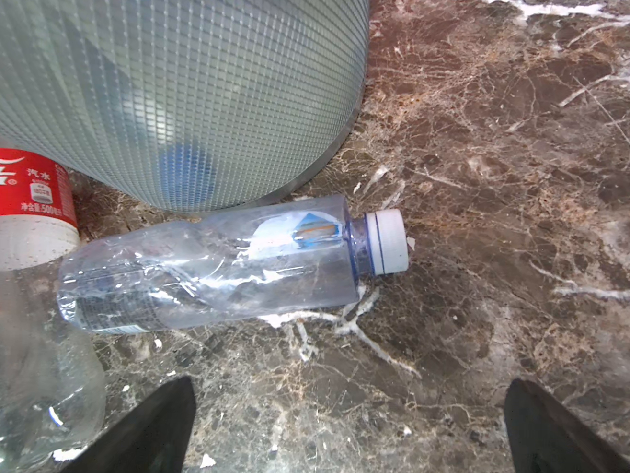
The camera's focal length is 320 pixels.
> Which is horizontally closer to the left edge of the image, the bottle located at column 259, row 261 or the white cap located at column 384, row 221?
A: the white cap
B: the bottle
B
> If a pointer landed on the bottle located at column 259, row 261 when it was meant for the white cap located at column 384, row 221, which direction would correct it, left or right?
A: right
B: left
A
